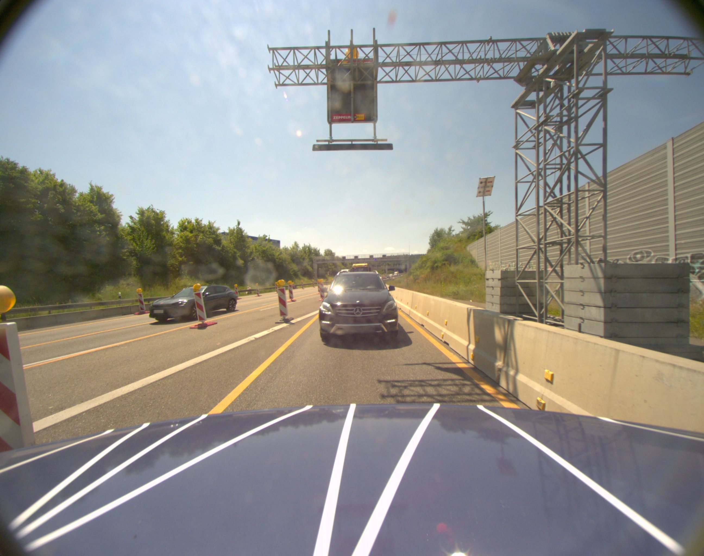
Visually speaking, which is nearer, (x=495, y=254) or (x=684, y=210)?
(x=684, y=210)

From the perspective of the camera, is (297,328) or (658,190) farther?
(658,190)

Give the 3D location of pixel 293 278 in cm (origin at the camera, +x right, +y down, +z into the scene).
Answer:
(-1468, -61, 6043)

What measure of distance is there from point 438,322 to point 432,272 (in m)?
26.9

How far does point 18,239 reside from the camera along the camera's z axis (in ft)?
60.7

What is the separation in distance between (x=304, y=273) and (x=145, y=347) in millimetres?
64228

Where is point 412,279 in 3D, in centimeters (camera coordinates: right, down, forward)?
(915, -14, 3853)

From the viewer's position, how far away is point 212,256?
38.5 meters

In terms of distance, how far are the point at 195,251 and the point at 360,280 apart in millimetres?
37666

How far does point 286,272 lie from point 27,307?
43407 mm

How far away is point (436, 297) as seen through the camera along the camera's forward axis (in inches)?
717

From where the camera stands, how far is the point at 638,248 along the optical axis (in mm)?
9939

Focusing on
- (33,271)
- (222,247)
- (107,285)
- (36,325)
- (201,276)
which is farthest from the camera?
(222,247)

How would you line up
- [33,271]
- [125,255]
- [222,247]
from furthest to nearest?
1. [222,247]
2. [125,255]
3. [33,271]

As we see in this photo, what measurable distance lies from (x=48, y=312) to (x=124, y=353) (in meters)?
15.6

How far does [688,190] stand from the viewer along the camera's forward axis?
807 cm

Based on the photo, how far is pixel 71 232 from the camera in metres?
24.8

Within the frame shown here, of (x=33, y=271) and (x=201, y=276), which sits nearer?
(x=33, y=271)

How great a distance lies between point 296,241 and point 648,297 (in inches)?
3140

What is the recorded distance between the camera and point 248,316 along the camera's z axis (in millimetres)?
11760

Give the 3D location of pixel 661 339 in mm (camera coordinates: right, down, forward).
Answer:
(4841, 923, 3885)

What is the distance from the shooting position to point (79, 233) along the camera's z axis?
21.6 metres

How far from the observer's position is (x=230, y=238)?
4536 cm
